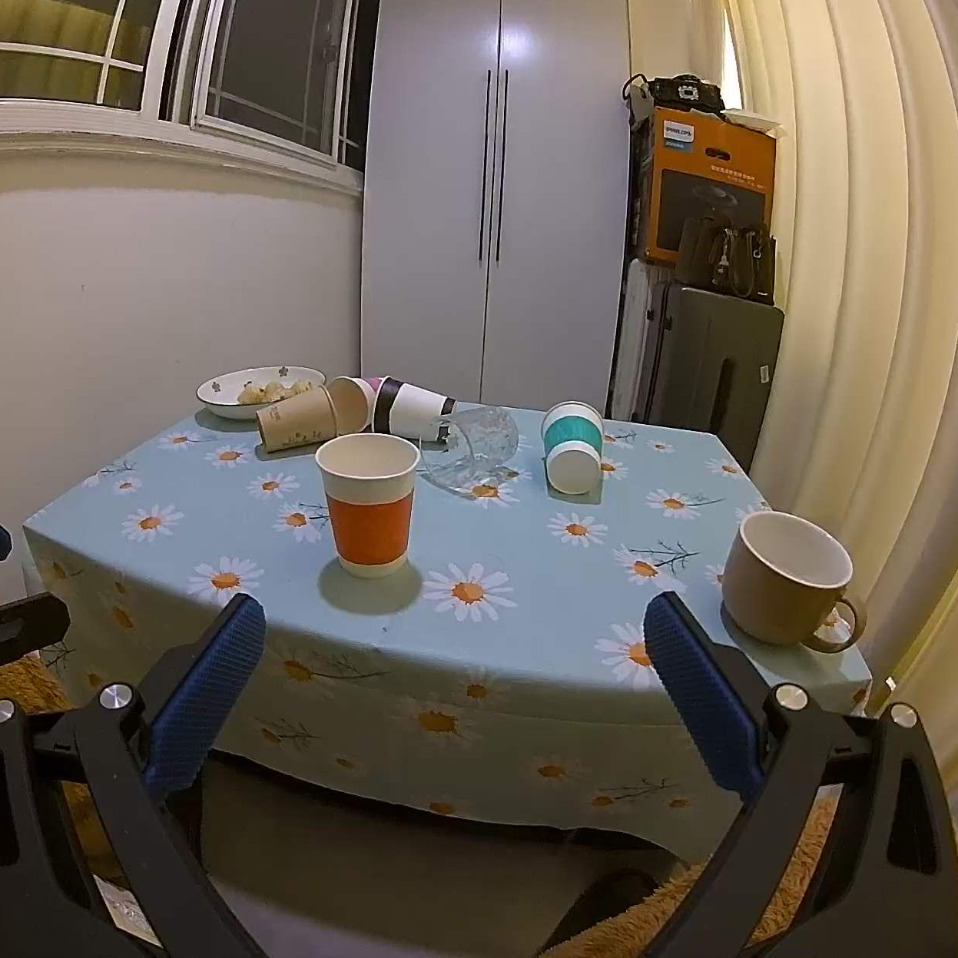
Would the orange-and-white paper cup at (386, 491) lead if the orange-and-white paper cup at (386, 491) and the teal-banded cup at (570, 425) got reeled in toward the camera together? yes
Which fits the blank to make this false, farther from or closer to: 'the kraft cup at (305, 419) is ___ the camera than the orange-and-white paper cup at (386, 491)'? closer to
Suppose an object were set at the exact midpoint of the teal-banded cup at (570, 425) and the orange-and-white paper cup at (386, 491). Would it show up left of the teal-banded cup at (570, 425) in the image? yes
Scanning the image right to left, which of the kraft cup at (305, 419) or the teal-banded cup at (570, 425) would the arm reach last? the kraft cup
